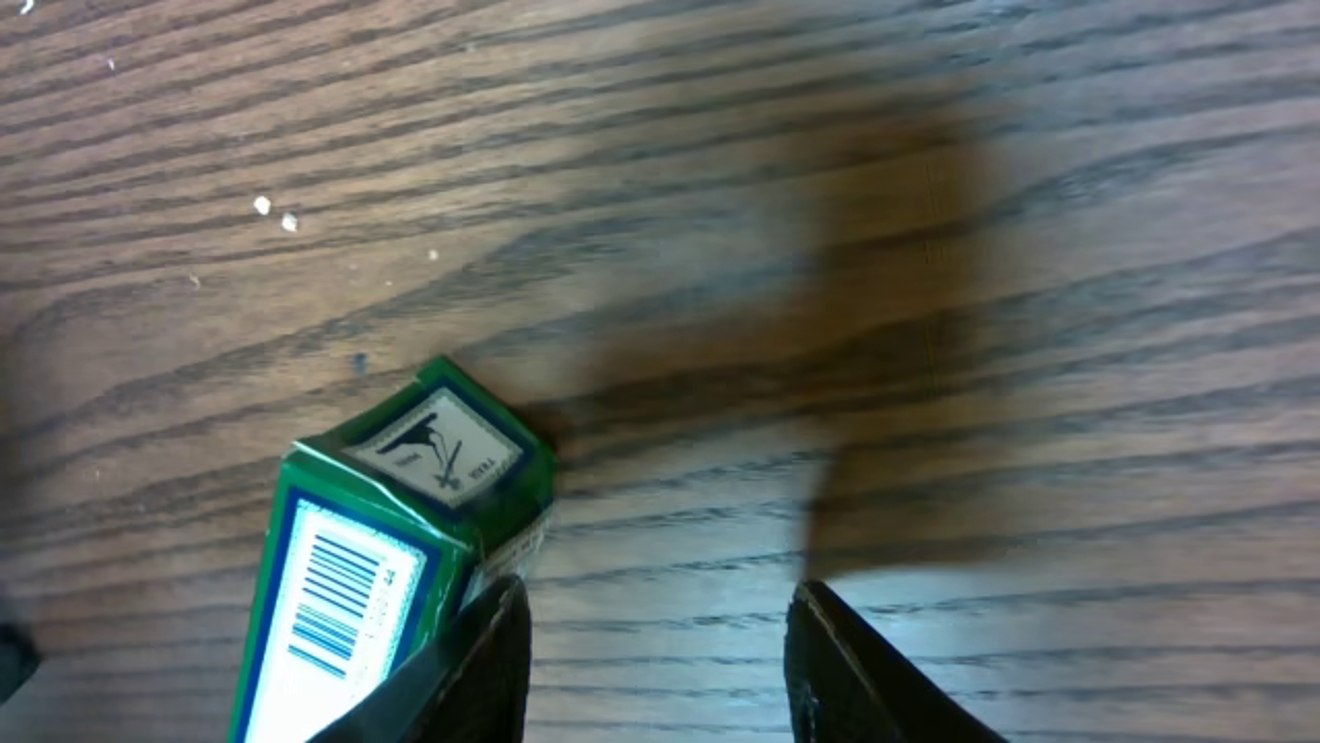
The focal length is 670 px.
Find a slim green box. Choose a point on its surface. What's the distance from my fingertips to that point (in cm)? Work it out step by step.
Where the fingertips would meet: pixel (652, 614), depth ≈ 9.5 cm
Slim green box: pixel (415, 492), depth ≈ 8.7 cm
Ahead = object depth − fingertip depth = 8.7 − 9.5 = -0.8 cm
Right of the fingertips ≈ -3.1 cm
Down from the fingertips ≈ -1.9 cm
Straight-line distance = √(ahead² + right² + down²) = √((-0.8)² + (-3.1)² + (-1.9)²) = 3.7 cm
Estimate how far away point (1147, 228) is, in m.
0.078
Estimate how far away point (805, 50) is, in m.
0.083
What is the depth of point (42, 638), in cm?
16.3
